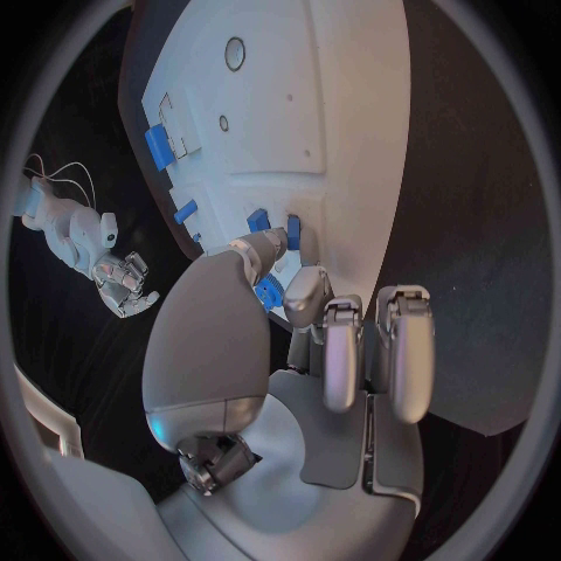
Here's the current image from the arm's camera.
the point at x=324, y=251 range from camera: 5.6 in.
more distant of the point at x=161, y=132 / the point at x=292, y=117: The point at x=161, y=132.
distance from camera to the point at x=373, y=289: 5.2 in.
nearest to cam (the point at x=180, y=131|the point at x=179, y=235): The point at x=180, y=131.
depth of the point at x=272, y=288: 8.7 in.
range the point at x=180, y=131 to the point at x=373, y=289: 9.7 in.
